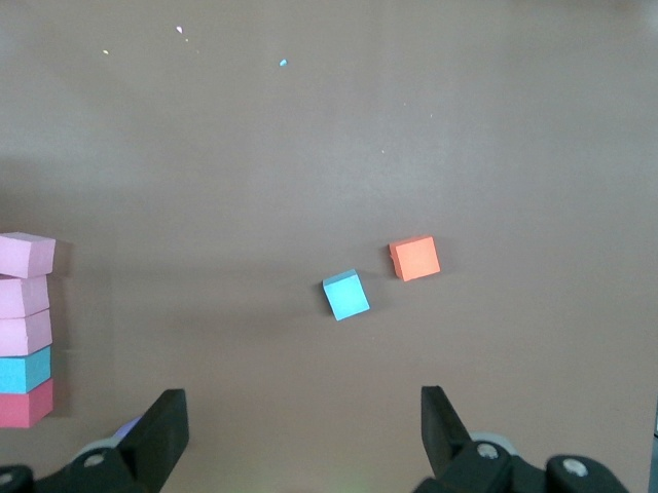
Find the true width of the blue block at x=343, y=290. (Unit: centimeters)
around 5.7 cm
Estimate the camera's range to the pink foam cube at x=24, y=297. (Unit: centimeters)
around 62.9 cm
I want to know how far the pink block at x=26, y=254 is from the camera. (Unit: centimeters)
around 61.4 cm
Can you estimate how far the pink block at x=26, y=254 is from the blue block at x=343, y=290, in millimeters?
around 500 mm
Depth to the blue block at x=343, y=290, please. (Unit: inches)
around 25.4 in
